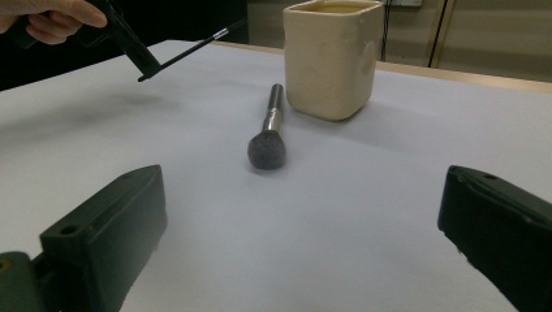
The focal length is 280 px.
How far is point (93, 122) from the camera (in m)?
0.346
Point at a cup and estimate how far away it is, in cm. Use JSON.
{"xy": [332, 55], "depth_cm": 26.1}
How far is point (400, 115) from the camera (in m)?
0.312
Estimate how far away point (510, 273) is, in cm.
6.7
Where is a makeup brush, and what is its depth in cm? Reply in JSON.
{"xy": [268, 139], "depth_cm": 24.3}
